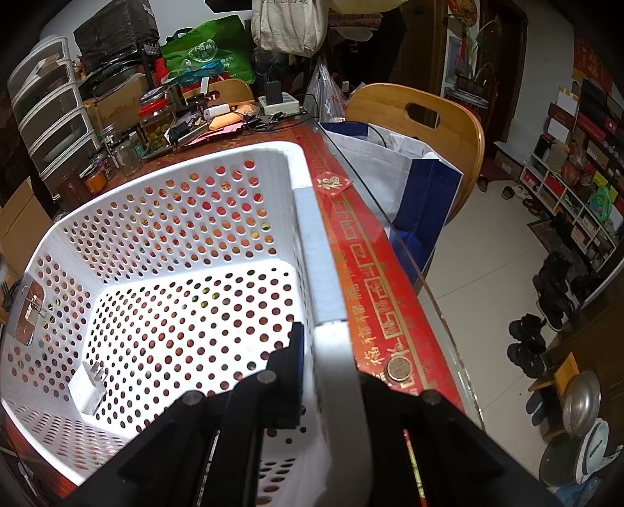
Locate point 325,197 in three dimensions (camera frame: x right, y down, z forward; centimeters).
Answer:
(2.1, -9.5, 31.6)

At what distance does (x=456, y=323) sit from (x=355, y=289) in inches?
38.78

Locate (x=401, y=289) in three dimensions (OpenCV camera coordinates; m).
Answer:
(0.090, 0.022, 0.223)

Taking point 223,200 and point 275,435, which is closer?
point 275,435

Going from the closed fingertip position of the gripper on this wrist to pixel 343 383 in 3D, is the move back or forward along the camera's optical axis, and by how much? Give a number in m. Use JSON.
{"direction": "back", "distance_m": 0.061}

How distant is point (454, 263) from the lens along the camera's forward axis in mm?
1138

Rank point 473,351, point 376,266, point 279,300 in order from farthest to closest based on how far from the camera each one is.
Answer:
point 473,351
point 376,266
point 279,300

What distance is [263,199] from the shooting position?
0.189m

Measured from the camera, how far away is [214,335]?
7.59 inches

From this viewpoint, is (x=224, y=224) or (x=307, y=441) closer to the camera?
(x=307, y=441)

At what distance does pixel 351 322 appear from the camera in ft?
0.678

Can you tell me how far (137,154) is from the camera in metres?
0.462

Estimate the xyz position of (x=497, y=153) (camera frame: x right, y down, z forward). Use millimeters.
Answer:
(2035, -1243, 1769)

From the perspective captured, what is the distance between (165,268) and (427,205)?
0.484 metres

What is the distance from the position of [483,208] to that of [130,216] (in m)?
1.968

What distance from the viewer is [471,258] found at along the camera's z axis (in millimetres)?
1150

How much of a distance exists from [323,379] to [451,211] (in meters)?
0.478

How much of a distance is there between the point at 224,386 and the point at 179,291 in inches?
4.43

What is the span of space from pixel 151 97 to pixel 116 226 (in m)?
0.514

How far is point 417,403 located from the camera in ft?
0.225

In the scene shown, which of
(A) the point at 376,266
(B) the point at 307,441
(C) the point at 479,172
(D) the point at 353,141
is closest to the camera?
(B) the point at 307,441

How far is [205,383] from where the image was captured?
0.166m

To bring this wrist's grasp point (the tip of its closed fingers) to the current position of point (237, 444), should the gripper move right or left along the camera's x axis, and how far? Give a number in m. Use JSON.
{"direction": "left", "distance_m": 0.021}

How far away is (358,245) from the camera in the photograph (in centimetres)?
26.1

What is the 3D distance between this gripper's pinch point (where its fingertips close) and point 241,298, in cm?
10.5

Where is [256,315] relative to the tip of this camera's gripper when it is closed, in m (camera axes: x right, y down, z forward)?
(-0.048, 0.005, 0.073)

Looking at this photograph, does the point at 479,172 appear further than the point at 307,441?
Yes
